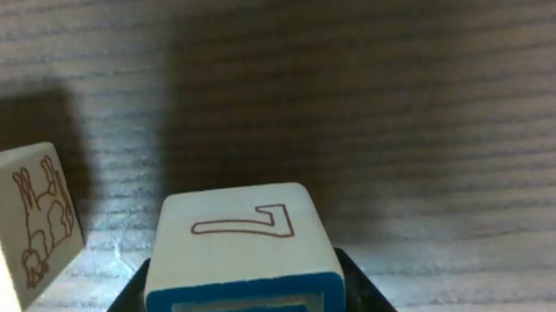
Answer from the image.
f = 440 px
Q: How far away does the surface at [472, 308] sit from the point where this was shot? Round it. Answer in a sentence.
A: Judging by eye, the surface at [472, 308] is 12 centimetres from the camera.
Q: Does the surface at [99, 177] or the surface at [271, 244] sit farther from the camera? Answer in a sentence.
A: In this photo, of the surface at [99, 177] and the surface at [271, 244], the more distant one is the surface at [99, 177].
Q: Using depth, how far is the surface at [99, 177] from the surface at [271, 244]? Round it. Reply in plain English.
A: Straight-line distance, the surface at [99, 177] to the surface at [271, 244]: 5 centimetres.
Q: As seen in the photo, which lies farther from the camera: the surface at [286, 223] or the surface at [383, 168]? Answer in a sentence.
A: Of the surface at [286, 223] and the surface at [383, 168], the one farther from the camera is the surface at [383, 168].
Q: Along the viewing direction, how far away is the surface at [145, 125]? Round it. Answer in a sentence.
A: The photo places the surface at [145, 125] at a depth of 10 centimetres.
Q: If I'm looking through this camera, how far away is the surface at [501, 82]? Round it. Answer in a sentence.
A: From the viewpoint of this photo, the surface at [501, 82] is 10 centimetres away.
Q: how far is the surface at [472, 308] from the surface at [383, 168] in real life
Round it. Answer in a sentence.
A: Measured in 3D, the distance from the surface at [383, 168] to the surface at [472, 308] is 4 centimetres.
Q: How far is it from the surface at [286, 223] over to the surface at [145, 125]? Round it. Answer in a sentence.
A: Taking depth into account, the surface at [286, 223] and the surface at [145, 125] are 4 centimetres apart.
